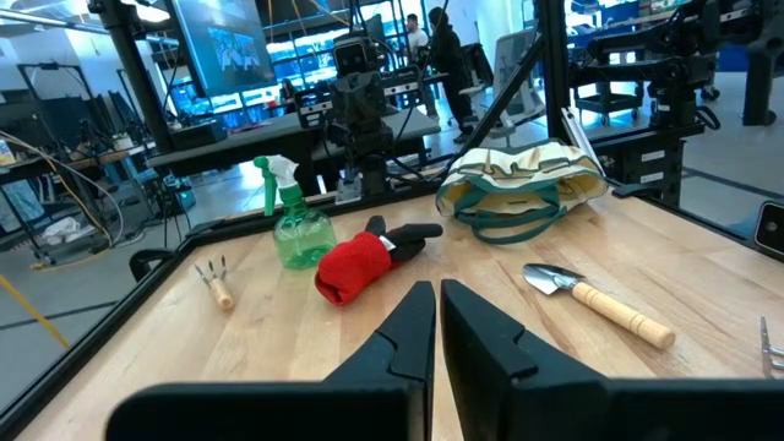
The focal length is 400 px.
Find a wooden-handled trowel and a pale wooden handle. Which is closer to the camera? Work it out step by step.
Wooden-handled trowel: pixel (548, 277), depth ≈ 41.1 cm
Pale wooden handle: pixel (654, 332), depth ≈ 29.8 cm
Compare the depths: 29.8 < 41.1
Closer: pale wooden handle
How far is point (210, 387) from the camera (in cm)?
3.6
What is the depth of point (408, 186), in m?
0.778
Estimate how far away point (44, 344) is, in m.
2.400
